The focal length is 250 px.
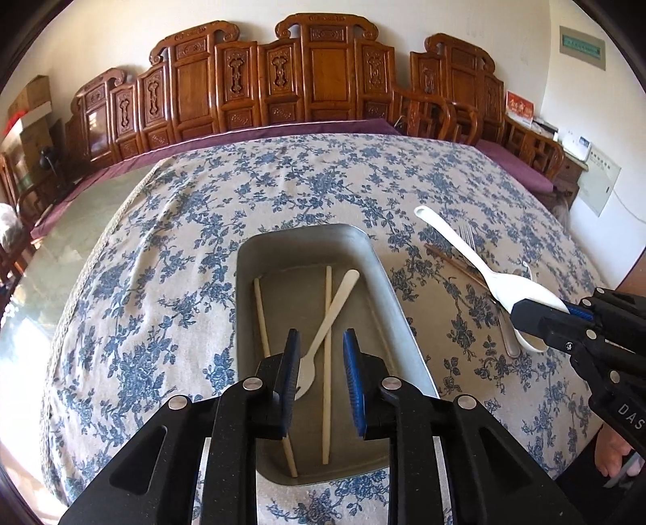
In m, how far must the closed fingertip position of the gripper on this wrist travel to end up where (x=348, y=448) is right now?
0.100

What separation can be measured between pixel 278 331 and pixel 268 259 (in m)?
0.075

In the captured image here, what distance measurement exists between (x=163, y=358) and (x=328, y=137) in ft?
1.994

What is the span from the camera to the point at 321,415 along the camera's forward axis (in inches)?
6.68

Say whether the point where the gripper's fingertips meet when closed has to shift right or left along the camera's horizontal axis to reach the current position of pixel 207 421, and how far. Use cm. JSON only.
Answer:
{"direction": "left", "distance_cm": 3.9}

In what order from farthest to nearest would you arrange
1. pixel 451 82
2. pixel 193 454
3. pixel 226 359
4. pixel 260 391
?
pixel 451 82
pixel 226 359
pixel 260 391
pixel 193 454

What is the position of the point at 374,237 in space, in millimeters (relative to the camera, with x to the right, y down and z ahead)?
(66, -48, 309)

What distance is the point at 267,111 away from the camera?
40.21 inches

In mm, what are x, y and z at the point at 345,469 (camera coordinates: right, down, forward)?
(17, 143, 141)

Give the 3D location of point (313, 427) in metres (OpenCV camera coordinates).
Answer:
(-0.007, 0.116, 0.163)

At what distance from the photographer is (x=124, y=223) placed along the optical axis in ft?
1.142

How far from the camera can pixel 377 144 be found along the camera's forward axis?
0.550 meters

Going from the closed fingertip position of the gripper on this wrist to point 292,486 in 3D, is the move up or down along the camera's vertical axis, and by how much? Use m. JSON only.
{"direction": "down", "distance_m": 0.079}

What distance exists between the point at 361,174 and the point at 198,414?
44.3cm

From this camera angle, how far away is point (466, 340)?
0.696 feet

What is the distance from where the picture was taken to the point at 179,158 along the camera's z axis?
521mm

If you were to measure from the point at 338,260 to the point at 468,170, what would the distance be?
1.524 ft

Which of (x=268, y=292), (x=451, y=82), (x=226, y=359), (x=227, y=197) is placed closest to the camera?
(x=226, y=359)

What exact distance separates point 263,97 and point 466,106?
0.924 m

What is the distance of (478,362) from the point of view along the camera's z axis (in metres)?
0.195

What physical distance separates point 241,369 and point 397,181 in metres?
0.402

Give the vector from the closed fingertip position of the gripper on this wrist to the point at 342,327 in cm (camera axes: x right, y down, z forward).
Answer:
(1.9, 1.3, 9.2)

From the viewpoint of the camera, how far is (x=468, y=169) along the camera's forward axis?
19.33 inches

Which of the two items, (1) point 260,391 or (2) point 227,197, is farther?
(2) point 227,197

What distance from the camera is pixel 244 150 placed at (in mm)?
524

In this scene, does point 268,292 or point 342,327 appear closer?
point 342,327
